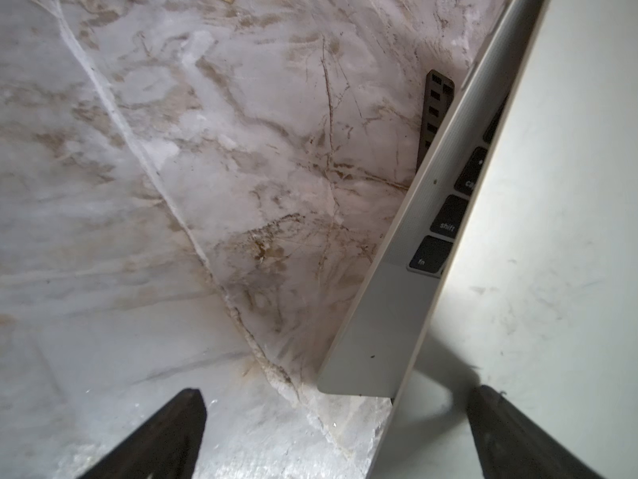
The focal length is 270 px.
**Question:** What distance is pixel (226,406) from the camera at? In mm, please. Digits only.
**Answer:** 153

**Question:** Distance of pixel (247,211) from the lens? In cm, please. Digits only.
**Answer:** 17.8

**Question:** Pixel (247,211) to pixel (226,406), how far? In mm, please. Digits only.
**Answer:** 108

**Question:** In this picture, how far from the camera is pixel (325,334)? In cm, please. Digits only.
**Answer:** 17.9

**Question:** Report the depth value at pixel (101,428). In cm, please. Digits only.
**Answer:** 13.6

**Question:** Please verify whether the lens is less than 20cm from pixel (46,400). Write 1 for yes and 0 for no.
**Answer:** 1

